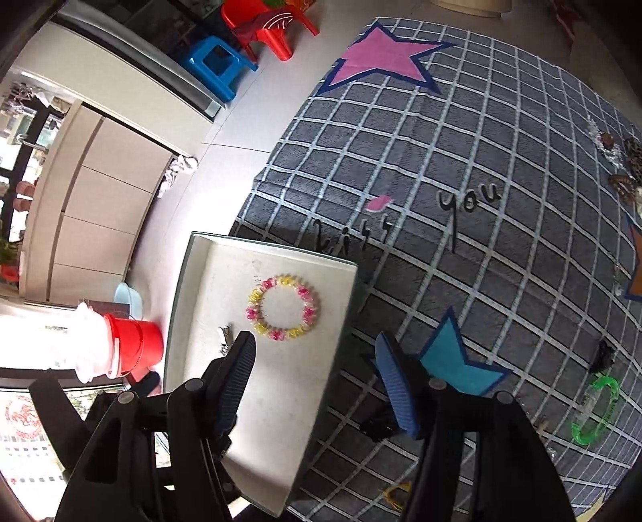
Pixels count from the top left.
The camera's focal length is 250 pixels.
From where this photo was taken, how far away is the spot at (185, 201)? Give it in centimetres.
122.5 centimetres
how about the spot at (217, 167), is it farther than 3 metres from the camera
No
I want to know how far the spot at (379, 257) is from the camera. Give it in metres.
0.216 metres
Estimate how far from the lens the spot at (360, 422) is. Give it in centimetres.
20.0 centimetres
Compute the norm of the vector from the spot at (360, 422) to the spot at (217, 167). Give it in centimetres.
131.5 centimetres
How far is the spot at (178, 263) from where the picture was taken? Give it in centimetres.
116.9 centimetres
